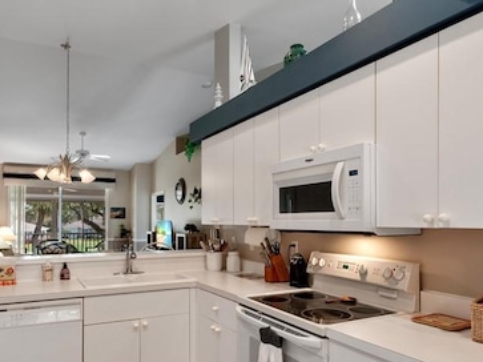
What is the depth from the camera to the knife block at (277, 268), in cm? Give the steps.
Opposite edges: (276, 253), (276, 283)
True span across the line of sight ~ 21.6 cm
Span in the image = 283 - 253 = 30 px
Focal length ~ 380 px
Distance from the camera = focal length * true span / span in the image = 380 * 21.6 / 30 = 273.6 cm
